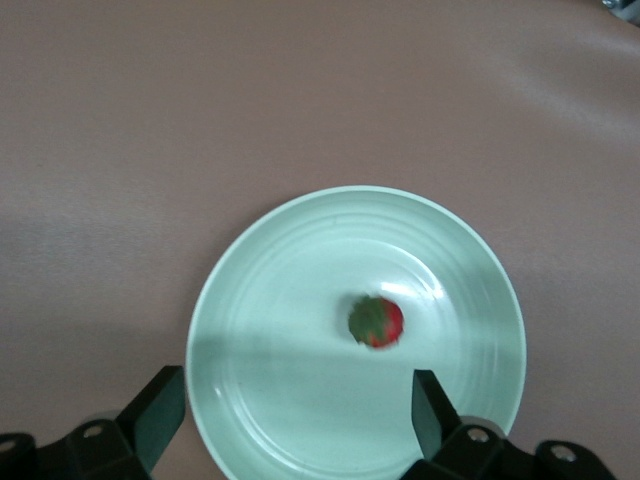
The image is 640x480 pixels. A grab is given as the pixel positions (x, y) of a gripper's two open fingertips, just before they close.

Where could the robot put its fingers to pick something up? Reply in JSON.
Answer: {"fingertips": [[352, 360], [396, 283]]}

